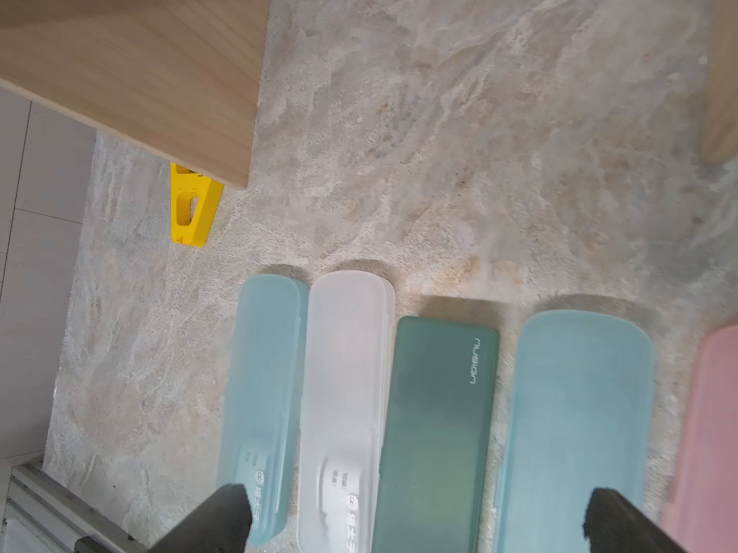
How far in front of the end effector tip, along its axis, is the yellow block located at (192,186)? 12.8 inches.
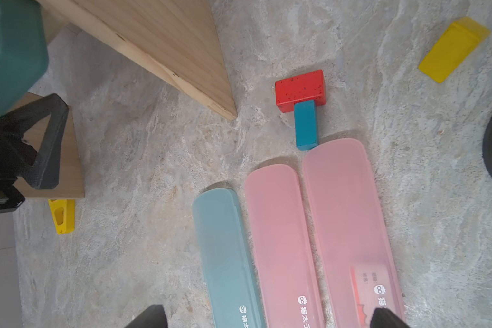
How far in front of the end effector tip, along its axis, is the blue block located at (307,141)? 7.8 inches.
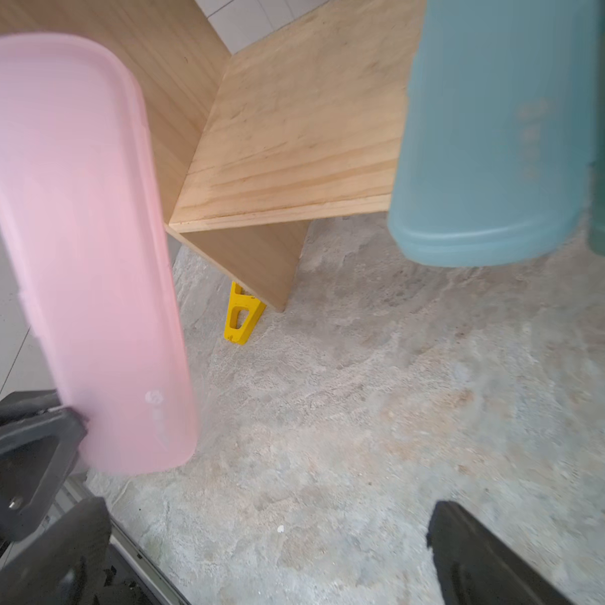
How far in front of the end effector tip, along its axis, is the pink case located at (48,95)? 4.1 inches.
